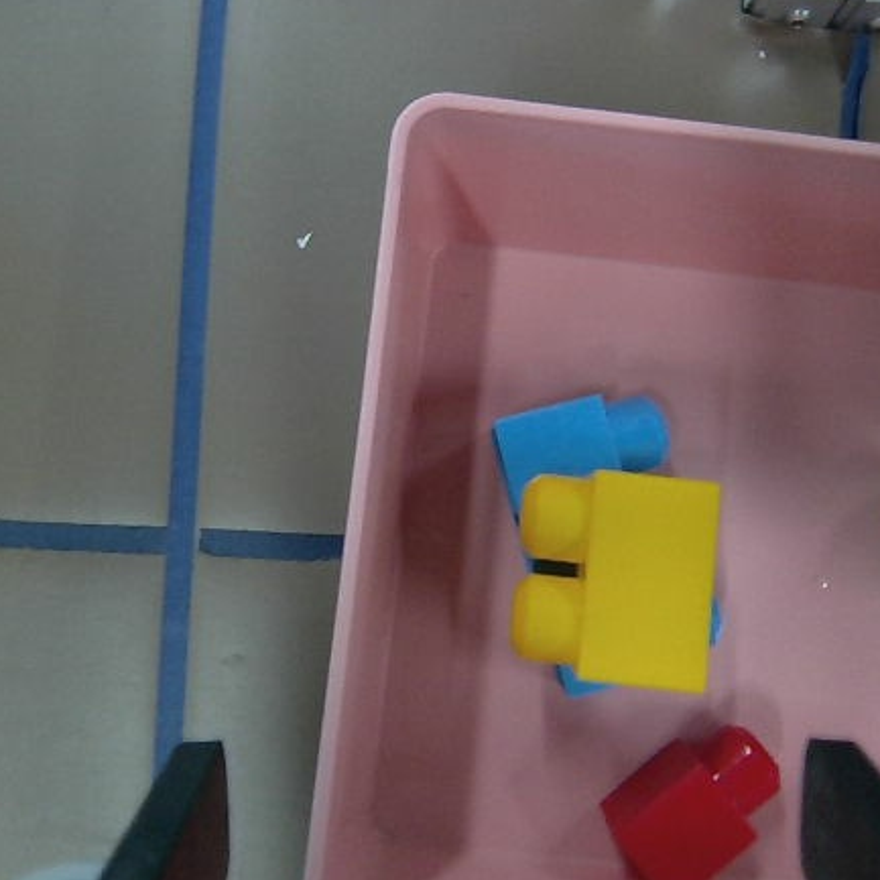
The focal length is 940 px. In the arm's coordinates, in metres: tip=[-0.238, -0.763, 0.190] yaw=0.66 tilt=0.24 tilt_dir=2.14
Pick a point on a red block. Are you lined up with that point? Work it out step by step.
Red block: pixel (675, 818)
Going straight down, the gripper lands at: (477, 640)
Offset right in the picture ≈ 0.063 m
Offset up in the picture ≈ -0.055 m
Picture right, in the arm's axes = (cos(yaw), sin(yaw)) = (cos(0.66), sin(0.66)) = (0.790, 0.613)
Picture up, in the arm's axes = (-sin(yaw), cos(yaw)) = (-0.613, 0.790)
Move = offset right * picture right + offset up * picture up = 0.063 * (0.790, 0.613) + (-0.055) * (-0.613, 0.790) = (0.083, -0.005) m
New position = tip + move = (-0.238, -0.763) + (0.083, -0.005) = (-0.155, -0.768) m
Distance to move = sqrt(0.083^2 + (-0.005)^2) = 0.083 m
Lined up (within 0.02 m)? 0.083 >= 0.02, so no
